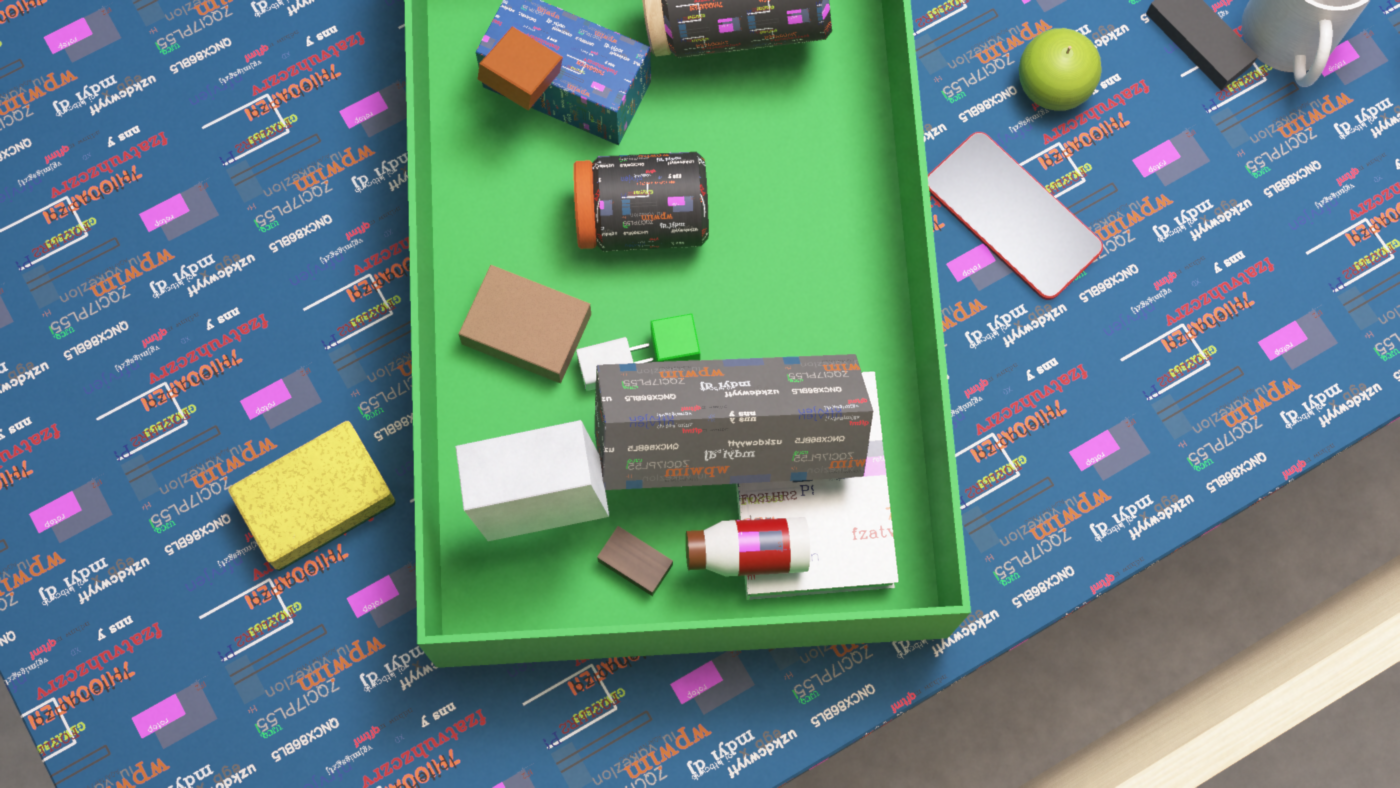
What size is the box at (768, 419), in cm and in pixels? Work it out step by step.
Physical size ≈ 20.7 cm
Opposite edges: (594, 427), (872, 415)
Size in pixels = √((872 - 594)² + (427 - 415)²) = 278 px
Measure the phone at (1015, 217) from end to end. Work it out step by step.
Physical size ≈ 14.7 cm
Opposite edges: (949, 155), (1077, 275)
Size in pixels = √((1077 - 949)² + (275 - 155)²) = 175 px
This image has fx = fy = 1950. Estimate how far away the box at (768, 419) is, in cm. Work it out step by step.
Depth = focal length × physical size / size in pixels = 1950 × 20.7 / 278 = 145.2 cm
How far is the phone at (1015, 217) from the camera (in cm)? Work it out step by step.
Depth = focal length × physical size / size in pixels = 1950 × 14.7 / 175 = 163.8 cm
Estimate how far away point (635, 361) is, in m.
1.583
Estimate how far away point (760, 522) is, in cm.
148.3
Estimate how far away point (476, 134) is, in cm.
163.6
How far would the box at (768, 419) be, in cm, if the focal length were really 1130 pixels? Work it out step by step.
Depth = focal length × physical size / size in pixels = 1130 × 20.7 / 278 = 84.1 cm
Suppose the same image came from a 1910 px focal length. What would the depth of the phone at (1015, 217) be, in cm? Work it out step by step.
Depth = focal length × physical size / size in pixels = 1910 × 14.7 / 175 = 160.4 cm
